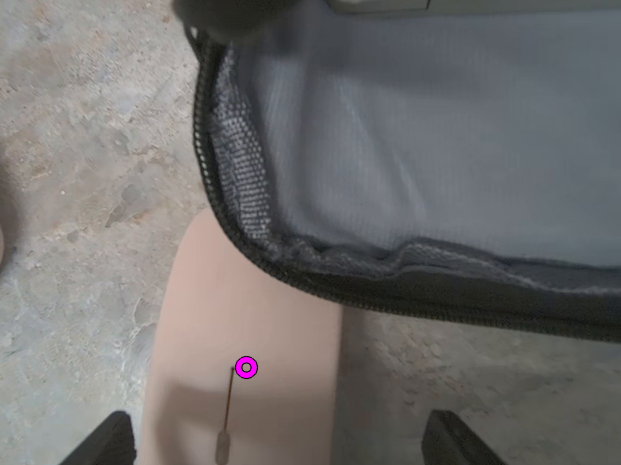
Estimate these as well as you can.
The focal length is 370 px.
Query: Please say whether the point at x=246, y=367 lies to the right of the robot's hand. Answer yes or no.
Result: no
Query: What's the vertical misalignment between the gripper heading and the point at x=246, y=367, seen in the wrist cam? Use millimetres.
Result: 4 mm up
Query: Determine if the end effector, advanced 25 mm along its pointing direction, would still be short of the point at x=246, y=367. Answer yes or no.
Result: no
